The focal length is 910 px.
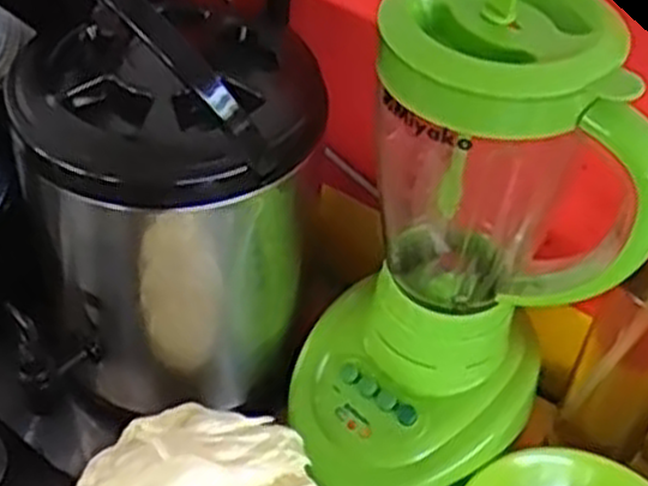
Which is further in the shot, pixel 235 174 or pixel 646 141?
pixel 235 174

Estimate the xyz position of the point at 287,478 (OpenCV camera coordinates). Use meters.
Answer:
(-0.025, 0.159, 0.608)

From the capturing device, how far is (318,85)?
61.1 cm

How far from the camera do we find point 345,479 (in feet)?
2.182

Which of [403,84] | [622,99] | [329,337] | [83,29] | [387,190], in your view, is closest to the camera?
[622,99]

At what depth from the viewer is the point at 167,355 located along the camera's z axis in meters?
0.707

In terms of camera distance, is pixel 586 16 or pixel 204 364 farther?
pixel 204 364

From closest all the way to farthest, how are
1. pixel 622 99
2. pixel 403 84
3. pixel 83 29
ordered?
1. pixel 622 99
2. pixel 403 84
3. pixel 83 29

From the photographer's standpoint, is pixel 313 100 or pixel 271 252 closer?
pixel 313 100

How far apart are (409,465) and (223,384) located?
0.539ft

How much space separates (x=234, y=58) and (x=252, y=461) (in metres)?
0.284

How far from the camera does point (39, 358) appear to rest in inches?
25.17

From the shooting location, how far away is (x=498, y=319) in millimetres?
641

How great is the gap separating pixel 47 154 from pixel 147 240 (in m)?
0.097

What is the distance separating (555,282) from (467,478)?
17.1 centimetres

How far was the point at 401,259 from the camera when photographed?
2.109 ft

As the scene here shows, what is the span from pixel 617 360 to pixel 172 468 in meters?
0.311

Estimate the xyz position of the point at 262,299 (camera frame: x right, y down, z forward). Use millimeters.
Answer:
(-48, 43, 697)

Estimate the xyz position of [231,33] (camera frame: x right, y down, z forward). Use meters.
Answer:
(-0.069, -0.154, 0.672)

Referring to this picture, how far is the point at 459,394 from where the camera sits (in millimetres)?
662

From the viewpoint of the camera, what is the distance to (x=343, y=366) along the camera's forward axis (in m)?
0.682

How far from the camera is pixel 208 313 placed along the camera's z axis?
696mm

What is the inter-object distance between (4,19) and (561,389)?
0.498 metres
